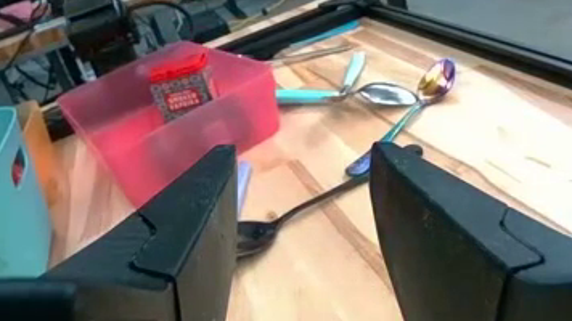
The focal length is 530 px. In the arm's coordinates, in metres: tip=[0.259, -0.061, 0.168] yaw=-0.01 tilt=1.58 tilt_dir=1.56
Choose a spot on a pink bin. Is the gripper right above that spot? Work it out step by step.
Pink bin: pixel (147, 148)
Spot straight below the gripper: below the picture
Error right in the picture ≈ -0.161 m
Error up in the picture ≈ 0.314 m
Picture right, in the arm's axes = (cos(yaw), sin(yaw)) = (cos(-0.01), sin(-0.01)) = (1.000, -0.010)
Picture up, in the arm's axes = (-sin(yaw), cos(yaw)) = (0.010, 1.000)
Move = error right × picture right + error up × picture up = -0.161 × (1.000, -0.010) + 0.314 × (0.010, 1.000) = (-0.158, 0.316) m
Target = tip + move = (0.259, -0.061) + (-0.158, 0.316) = (0.101, 0.255) m
Distance to move = √((-0.158)² + 0.316²) = 0.353 m
Lined up (within 0.02 m)? 0.353 ≥ 0.02, so no
